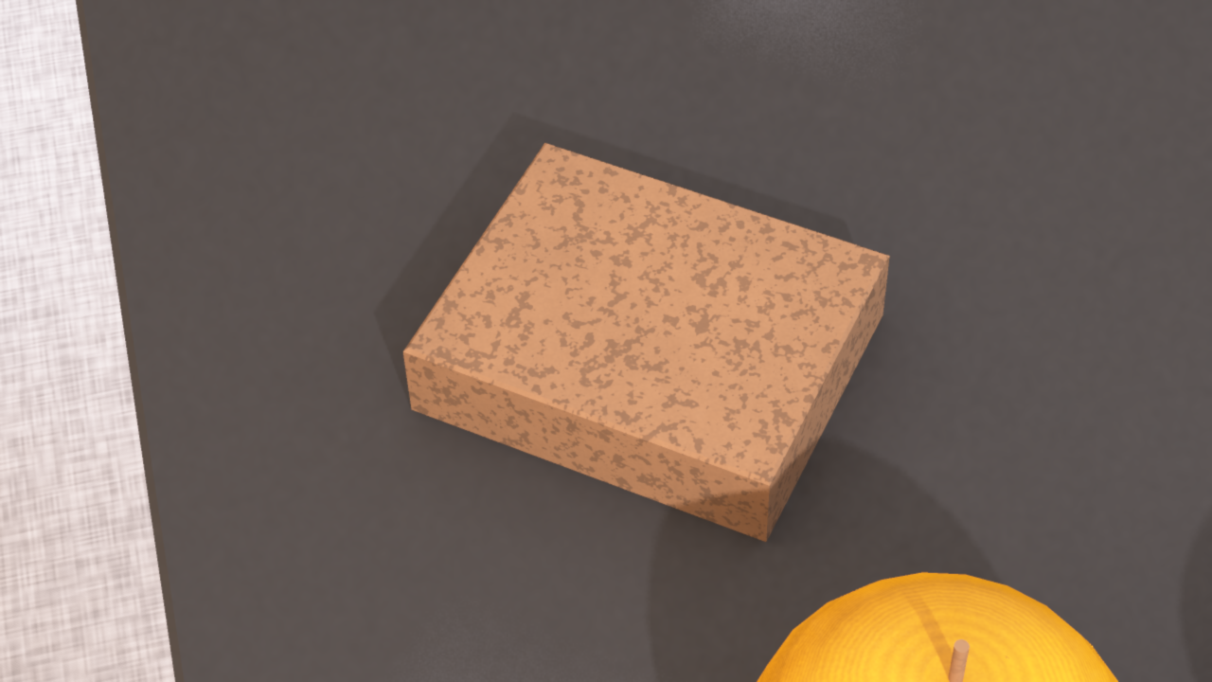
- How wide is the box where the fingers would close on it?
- 87 millimeters
